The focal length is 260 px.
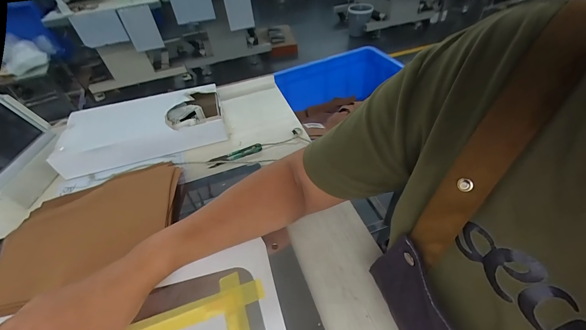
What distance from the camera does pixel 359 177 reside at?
0.975 ft

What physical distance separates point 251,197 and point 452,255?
0.22 m

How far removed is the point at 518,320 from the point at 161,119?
0.56 meters

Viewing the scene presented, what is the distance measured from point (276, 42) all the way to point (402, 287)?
9.161ft

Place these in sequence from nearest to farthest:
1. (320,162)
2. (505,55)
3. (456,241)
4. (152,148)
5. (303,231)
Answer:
(505,55) → (456,241) → (320,162) → (303,231) → (152,148)

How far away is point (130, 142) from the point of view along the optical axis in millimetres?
488

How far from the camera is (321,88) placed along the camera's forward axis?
993mm

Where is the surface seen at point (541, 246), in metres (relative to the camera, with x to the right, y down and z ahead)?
(0.158, 0.052, 0.165)

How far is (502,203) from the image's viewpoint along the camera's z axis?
183 millimetres

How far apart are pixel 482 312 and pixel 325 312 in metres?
0.17

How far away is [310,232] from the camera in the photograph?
381mm

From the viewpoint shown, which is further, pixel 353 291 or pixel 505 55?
pixel 353 291

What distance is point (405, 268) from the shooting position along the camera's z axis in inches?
9.30

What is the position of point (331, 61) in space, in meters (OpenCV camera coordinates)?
(0.127, -0.342, 0.859)

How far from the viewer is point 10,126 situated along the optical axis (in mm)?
467

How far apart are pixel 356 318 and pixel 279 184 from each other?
0.605 feet

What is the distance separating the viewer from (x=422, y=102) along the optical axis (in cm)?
22.0

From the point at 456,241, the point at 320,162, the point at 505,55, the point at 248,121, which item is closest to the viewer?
the point at 505,55

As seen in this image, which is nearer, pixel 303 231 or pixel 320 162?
pixel 320 162

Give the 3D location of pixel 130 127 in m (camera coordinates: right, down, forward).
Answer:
(-0.307, -0.070, 0.490)

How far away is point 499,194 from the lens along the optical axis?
7.26 inches

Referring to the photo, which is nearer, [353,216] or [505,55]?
[505,55]

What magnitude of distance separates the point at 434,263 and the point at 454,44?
0.598 feet
